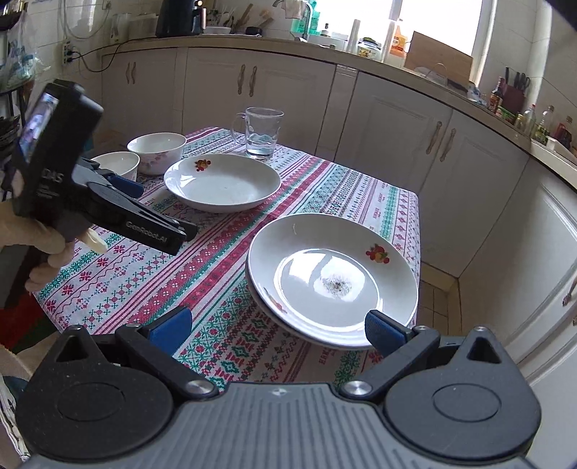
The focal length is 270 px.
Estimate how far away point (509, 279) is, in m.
0.646
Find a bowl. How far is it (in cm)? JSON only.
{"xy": [159, 162], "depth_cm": 40.4}
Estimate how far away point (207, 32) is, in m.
1.065
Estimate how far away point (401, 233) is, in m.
0.407
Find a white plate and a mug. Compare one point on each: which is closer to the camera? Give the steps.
White plate: pixel (217, 183), depth ≈ 43.9 cm
Mug: pixel (261, 121), depth ≈ 49.0 cm
Compare the depths: 43.9 < 49.0
Closer to the camera: white plate
